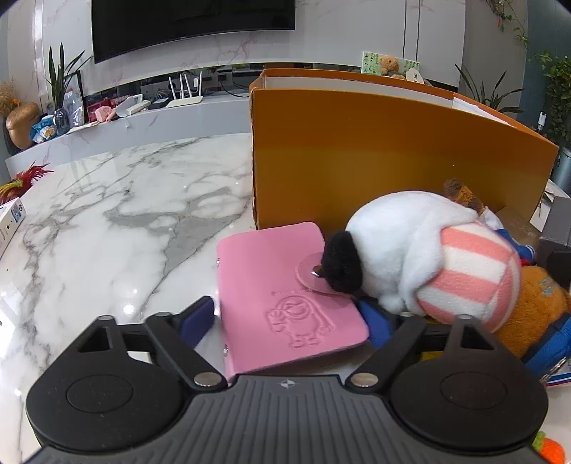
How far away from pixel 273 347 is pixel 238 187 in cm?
20.1

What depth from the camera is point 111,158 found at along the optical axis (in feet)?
1.213

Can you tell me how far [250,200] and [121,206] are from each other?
0.146 meters

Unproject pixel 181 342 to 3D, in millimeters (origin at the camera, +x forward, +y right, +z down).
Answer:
(79, -35, 33)

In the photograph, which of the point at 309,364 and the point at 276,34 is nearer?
the point at 309,364

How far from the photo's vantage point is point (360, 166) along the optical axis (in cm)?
15.0

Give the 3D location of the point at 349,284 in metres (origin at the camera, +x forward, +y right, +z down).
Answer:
(0.122, 0.029, 0.020)

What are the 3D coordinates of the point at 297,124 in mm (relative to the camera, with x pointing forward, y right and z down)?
(130, 5, -61)

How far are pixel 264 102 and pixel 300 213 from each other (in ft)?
0.235

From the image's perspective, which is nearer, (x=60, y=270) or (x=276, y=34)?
(x=60, y=270)

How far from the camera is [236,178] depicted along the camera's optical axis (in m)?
0.295

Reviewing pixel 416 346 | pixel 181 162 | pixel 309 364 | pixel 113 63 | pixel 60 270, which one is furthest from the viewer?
pixel 113 63

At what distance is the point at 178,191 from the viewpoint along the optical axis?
10.74 inches

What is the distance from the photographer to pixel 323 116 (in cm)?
12.9

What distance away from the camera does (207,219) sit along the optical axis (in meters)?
0.233

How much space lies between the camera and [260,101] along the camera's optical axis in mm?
123

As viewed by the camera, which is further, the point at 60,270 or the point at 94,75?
the point at 94,75

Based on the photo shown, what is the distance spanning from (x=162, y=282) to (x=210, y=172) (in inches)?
6.86

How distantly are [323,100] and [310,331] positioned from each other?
114mm

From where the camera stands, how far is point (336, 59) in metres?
1.149

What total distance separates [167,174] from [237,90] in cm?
121.6

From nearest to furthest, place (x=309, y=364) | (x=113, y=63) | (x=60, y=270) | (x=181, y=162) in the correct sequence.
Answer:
(x=309, y=364) < (x=60, y=270) < (x=181, y=162) < (x=113, y=63)

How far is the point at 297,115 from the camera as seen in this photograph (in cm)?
12.7
